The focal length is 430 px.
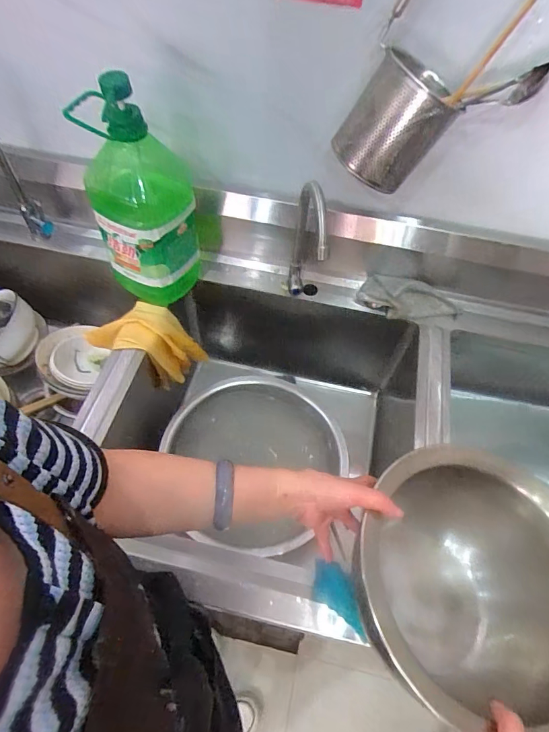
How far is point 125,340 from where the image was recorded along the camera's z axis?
80.9cm

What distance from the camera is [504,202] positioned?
2.592 ft

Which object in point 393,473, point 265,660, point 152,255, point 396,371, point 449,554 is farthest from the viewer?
point 265,660

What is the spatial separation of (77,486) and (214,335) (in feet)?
2.47

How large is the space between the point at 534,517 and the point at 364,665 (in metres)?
1.01

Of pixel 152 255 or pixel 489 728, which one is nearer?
pixel 489 728

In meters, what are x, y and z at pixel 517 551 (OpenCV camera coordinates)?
(0.292, 0.223, 0.517)

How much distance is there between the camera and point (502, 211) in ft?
2.64

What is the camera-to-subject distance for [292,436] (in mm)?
1000

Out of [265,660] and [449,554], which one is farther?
[265,660]

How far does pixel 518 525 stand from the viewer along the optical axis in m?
0.52

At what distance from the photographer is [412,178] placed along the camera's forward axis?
0.78 meters

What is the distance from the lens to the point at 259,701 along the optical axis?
113.6cm

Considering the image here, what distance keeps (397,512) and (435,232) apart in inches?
22.55

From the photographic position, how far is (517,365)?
0.92 m

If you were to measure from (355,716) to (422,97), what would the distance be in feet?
4.50

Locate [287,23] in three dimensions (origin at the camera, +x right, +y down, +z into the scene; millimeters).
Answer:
(19, -485, 611)

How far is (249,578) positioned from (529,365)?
716mm

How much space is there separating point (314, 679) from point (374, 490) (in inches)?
41.29

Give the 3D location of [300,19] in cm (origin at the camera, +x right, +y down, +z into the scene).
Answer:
(3.6, -47.9, 59.6)

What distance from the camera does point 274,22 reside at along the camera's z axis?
24.49 inches

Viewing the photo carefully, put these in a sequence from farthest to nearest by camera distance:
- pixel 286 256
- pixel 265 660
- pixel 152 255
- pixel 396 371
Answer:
pixel 265 660, pixel 396 371, pixel 286 256, pixel 152 255

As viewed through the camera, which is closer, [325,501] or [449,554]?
[325,501]
